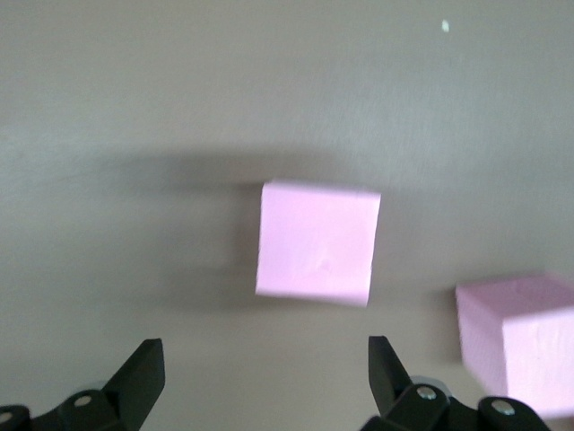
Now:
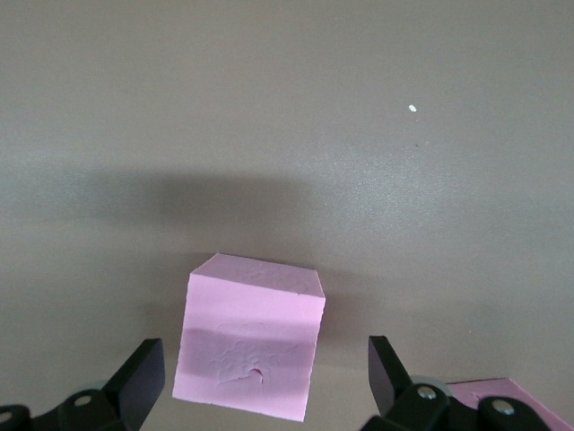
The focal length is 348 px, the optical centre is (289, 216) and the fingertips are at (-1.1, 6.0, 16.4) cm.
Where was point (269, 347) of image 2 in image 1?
[335, 241]
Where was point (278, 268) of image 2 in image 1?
[331, 183]
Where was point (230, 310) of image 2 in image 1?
[300, 213]
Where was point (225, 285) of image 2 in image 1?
[293, 194]
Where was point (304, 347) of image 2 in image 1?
[365, 240]
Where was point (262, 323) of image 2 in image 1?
[327, 222]
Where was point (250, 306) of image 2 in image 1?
[316, 209]
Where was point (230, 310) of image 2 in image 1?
[299, 213]
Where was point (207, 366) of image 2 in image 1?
[285, 260]
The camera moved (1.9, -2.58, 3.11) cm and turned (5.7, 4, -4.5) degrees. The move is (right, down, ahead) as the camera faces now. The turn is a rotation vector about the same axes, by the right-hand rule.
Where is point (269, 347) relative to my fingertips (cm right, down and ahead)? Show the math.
Match in image 1: (335, 241)
Lens distortion: small
Corrected for the turn = (335, 241) rotated by (-5.7, -4, 4.5) degrees = (307, 278)
Disparity in y = 278 − 347 = -69 px
Pixels from centre = 278 − 216 = 62 px
Depth = (focal length × move down − pixels from centre × move ahead) ÷ disparity = (348 × (-2.58) − 62 × 3.11) ÷ (-69) = (-897.84 − 192.82) ÷ (-69) = -1090.66 ÷ (-69) = 15.8 cm
Right of the camera = (x − centre x) × depth ÷ focal length = (269 − 289) × 15.8 ÷ 348 = -0.9 cm
Down from the camera = (y − centre y) × depth ÷ focal length = (347 − 216) × 15.8 ÷ 348 = 5.9 cm
From the fingertips = (right, down, depth) − fingertips = (-0.9, 5.9, 15.8) − (-1.1, 6.0, 16.4) = (0.2, -0.1, -0.6) cm
If I closed now, would that point be between the fingertips? yes
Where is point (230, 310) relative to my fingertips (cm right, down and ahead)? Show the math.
Match in image 1: (300, 213)
Lens distortion: small
Corrected for the turn = (300, 213) rotated by (-5.7, -4, 4.5) degrees = (275, 248)
Disparity in y = 248 − 310 = -62 px
Pixels from centre = 248 − 216 = 32 px
Depth = (focal length × move down − pixels from centre × move ahead) ÷ disparity = (348 × (-2.58) − 32 × 3.11) ÷ (-62) = (-897.84 − 99.52) ÷ (-62) = -997.36 ÷ (-62) = 16.1 cm
Right of the camera = (x − centre x) × depth ÷ focal length = (230 − 289) × 16.1 ÷ 348 = -2.7 cm
Down from the camera = (y − centre y) × depth ÷ focal length = (310 − 216) × 16.1 ÷ 348 = 4.3 cm
From the fingertips = (right, down, depth) − fingertips = (-2.7, 4.3, 16.1) − (-1.1, 6.0, 16.4) = (-1.6, -1.7, -0.3) cm
If I closed now, would that point be between the fingertips? maybe
